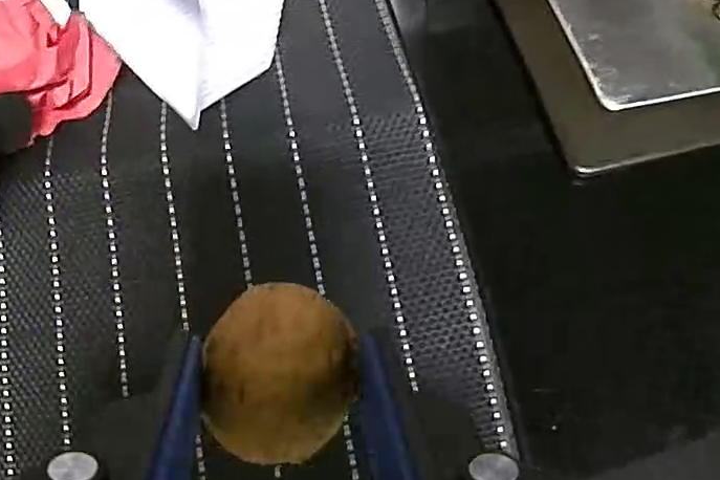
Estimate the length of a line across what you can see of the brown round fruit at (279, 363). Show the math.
True size ≈ 3.6 cm
Edge pixels: (279, 283), (279, 463)
Size in the image = 463 - 283 = 180 px
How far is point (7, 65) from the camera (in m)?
0.186
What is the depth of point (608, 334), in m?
0.160
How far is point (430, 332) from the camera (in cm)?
17.3
